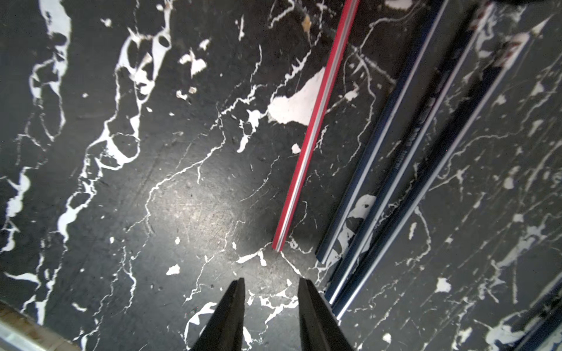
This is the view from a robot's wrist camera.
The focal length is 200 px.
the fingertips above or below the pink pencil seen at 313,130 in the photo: below
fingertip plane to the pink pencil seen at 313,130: 0.052 m
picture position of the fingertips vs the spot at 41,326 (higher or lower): higher
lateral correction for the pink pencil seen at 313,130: right
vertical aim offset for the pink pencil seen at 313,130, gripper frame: 0.060 m up
